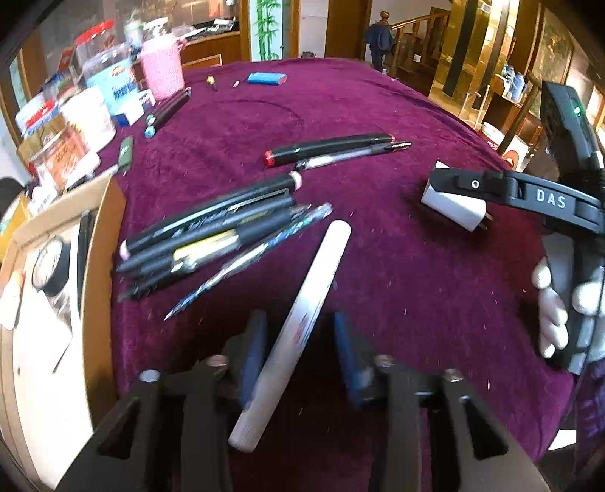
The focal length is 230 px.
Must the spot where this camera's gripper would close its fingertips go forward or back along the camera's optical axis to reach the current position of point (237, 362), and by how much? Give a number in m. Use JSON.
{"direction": "back", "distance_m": 0.054}

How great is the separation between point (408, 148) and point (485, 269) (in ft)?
0.54

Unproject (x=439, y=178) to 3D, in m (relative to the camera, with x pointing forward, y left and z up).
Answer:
(0.139, -0.099, 0.054)

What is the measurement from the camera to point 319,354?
0.12 metres

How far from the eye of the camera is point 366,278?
5.64 inches

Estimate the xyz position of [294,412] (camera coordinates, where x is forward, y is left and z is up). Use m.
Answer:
(0.100, 0.004, -0.081)

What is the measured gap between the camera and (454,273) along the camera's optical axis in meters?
0.15

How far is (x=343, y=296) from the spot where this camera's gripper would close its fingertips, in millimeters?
28

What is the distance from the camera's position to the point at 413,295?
0.451 ft

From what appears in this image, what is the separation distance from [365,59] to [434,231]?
5.11 m

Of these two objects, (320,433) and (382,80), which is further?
(382,80)

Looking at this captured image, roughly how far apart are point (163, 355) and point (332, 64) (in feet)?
2.25

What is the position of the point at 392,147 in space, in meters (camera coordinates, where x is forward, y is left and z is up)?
(0.219, -0.099, 0.116)

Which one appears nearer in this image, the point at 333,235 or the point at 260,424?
the point at 260,424

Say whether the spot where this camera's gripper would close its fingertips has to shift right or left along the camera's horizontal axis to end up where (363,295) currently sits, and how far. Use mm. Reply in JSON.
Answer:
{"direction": "right", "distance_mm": 38}

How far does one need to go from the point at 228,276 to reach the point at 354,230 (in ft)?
0.30

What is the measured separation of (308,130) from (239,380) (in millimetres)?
254

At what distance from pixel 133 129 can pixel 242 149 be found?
9.60 inches

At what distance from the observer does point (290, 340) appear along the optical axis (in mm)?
114

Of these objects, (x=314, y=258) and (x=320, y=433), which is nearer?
(x=320, y=433)

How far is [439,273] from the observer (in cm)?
14.6

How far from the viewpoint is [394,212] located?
0.576 feet

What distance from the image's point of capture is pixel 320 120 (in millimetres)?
257

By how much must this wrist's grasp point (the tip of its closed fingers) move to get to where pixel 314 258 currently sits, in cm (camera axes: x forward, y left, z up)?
(1.9, -0.9, 3.2)

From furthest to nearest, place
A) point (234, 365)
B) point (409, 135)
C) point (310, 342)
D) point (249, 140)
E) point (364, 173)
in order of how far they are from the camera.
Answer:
point (409, 135)
point (249, 140)
point (364, 173)
point (310, 342)
point (234, 365)

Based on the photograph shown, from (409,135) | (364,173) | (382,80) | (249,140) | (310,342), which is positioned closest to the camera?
(310,342)

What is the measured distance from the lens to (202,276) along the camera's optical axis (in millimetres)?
139
